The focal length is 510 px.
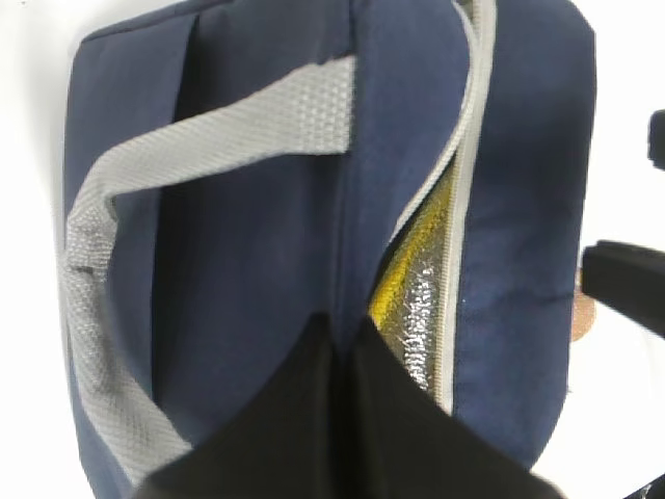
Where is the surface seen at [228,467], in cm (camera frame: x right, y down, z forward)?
(-1.2, 2.8, 6.1)

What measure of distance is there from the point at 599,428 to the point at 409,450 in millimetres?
479

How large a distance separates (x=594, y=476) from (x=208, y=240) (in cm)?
47.3

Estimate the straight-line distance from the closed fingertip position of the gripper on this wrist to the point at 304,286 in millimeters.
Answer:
21

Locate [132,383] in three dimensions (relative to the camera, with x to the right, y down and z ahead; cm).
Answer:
(-5.4, 4.1, 13.9)

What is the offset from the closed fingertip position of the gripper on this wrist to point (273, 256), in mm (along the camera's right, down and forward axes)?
(-18, -25, 14)

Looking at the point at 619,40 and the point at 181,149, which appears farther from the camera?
the point at 619,40

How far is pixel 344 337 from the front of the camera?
106 millimetres

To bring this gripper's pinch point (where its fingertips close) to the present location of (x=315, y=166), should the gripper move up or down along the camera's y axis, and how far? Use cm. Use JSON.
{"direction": "up", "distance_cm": 4.7}

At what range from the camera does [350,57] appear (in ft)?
0.353

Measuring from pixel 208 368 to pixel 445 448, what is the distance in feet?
0.308

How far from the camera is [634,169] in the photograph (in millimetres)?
430

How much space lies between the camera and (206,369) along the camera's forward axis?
147 mm

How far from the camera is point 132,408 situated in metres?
0.134

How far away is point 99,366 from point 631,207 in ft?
1.431

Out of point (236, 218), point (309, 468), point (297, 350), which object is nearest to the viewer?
point (309, 468)

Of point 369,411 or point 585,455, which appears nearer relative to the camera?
point 369,411

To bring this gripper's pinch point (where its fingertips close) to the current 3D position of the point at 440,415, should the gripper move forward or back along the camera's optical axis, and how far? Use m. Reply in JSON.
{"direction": "back", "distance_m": 0.042}

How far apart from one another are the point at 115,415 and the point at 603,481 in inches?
19.29

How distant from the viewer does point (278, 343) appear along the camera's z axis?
0.439 ft

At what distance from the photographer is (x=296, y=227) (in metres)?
0.129

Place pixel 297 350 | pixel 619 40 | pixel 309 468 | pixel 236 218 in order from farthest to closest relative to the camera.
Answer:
pixel 619 40
pixel 236 218
pixel 297 350
pixel 309 468

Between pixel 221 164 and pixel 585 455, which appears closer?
pixel 221 164

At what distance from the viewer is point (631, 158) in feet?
1.402

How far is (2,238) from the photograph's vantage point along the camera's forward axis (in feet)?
0.820

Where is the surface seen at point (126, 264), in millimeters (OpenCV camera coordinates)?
(-61, 10, 152)

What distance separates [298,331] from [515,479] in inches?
2.97
